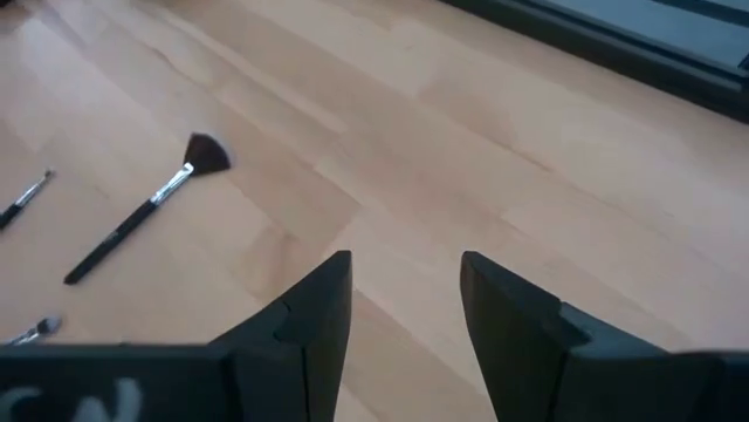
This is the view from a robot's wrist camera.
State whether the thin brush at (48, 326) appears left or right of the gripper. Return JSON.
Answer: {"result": "left"}
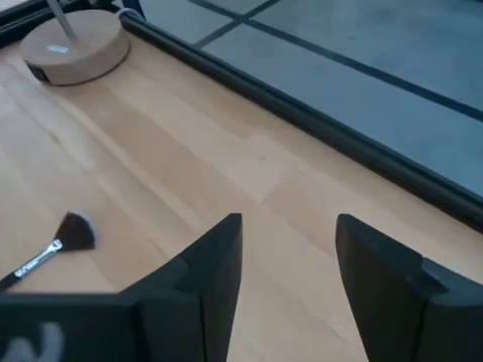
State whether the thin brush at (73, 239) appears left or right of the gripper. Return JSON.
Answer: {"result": "left"}
